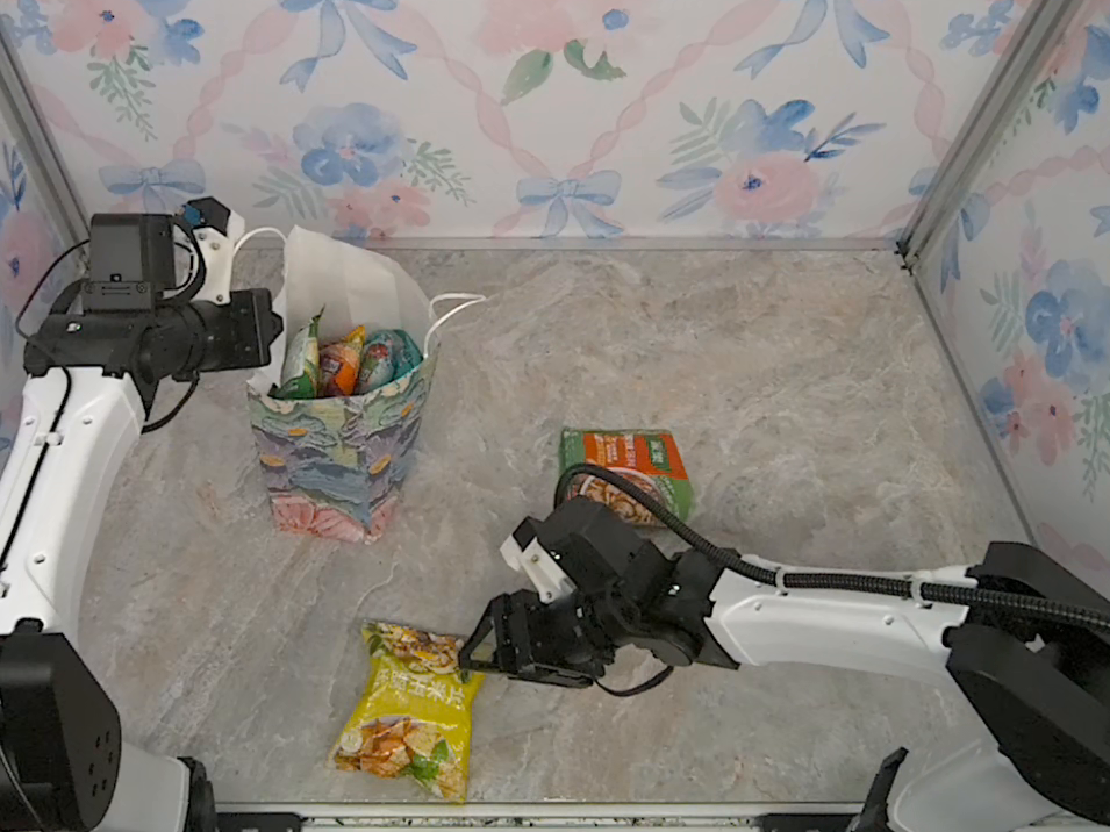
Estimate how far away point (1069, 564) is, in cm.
96.8
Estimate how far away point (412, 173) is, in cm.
118.1
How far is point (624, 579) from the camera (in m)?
0.677
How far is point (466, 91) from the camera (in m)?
1.085
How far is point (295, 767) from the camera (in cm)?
80.6
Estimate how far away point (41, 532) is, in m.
0.466
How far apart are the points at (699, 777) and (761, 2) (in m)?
0.822
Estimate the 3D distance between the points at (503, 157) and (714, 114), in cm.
27.5
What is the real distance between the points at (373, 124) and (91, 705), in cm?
82.3
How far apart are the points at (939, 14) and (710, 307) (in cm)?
43.0
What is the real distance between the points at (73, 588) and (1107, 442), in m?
0.995
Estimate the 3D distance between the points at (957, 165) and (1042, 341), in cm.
26.0
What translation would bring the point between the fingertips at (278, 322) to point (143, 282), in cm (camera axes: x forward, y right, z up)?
-21.0, -5.5, 2.5
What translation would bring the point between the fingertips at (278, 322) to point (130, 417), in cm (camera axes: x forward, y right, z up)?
-27.5, -4.0, -6.5
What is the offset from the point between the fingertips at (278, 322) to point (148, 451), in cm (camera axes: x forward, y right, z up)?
19.2, -19.1, -14.9
